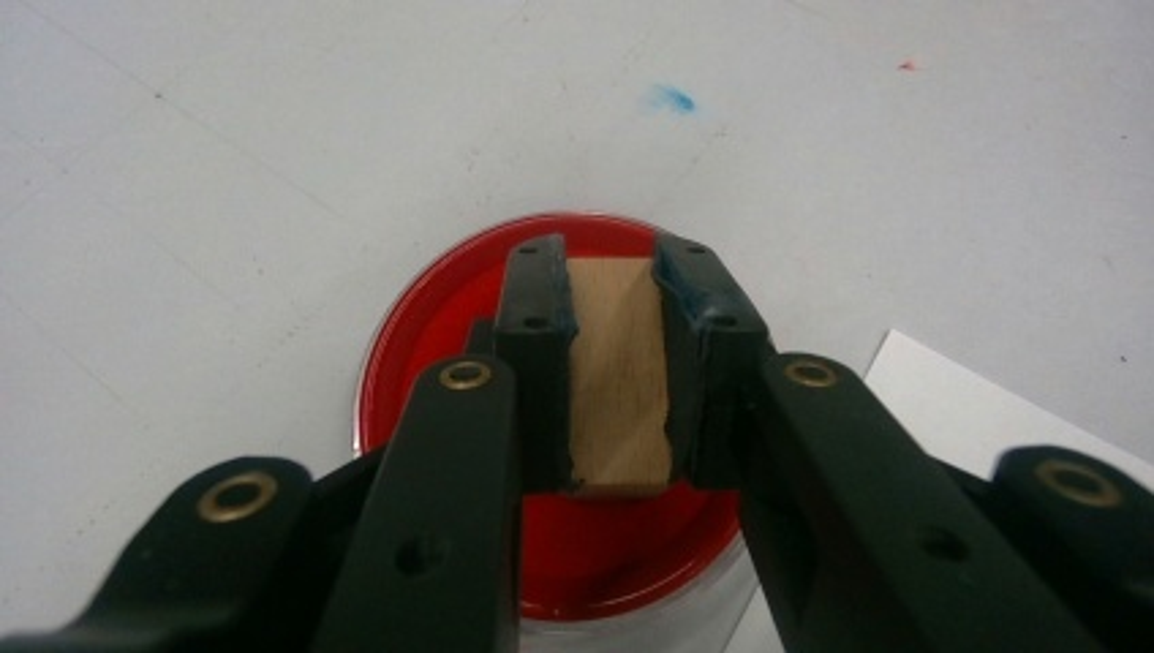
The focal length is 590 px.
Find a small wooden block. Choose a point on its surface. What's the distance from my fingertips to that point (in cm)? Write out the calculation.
Where the fingertips would meet: pixel (603, 301), depth ≈ 10.8 cm
Small wooden block: pixel (619, 398), depth ≈ 9.2 cm
Forward = object depth - fingertip depth = 9.2 - 10.8 = -1.6 cm
Right of the fingertips ≈ 0.2 cm
Down from the fingertips ≈ 1.6 cm
Total distance = √(forward² + right² + down²) = √((-1.6)² + 0.2² + 1.6²) = 2.3 cm
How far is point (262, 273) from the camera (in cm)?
13.7
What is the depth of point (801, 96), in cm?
14.7
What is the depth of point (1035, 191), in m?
0.134
